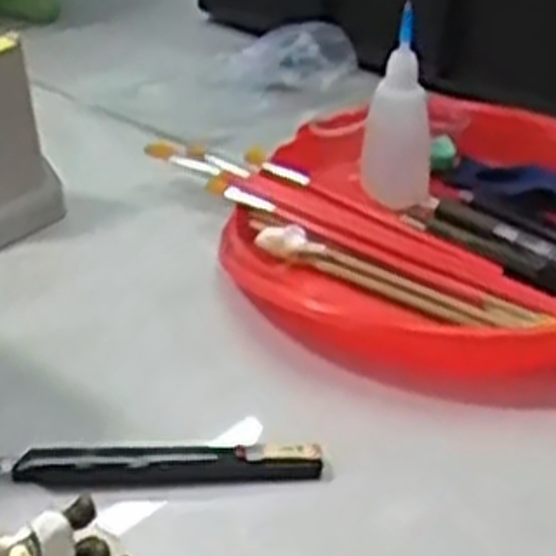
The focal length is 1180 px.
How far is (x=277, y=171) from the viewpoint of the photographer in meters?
0.658

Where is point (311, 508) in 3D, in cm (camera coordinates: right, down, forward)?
(1.3, 9.0, 45.3)

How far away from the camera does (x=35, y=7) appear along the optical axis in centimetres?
92.9

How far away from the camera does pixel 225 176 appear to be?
0.640 metres

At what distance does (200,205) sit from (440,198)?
130 millimetres

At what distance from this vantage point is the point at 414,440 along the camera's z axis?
0.486 metres

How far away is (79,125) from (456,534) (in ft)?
1.389

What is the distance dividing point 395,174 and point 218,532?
276 mm

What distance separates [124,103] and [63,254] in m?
0.183

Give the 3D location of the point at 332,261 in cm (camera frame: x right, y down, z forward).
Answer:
(2.7, -0.8, 58.9)

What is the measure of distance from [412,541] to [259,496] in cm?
6.1

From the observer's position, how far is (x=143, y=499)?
445 mm

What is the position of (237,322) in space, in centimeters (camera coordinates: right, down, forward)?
(-1.9, 2.1, 55.9)

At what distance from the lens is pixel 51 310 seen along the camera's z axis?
57.2cm

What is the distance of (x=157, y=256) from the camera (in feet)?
2.017

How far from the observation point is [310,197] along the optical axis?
0.632 meters

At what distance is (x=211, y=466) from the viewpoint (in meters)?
0.461

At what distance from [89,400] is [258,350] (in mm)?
82
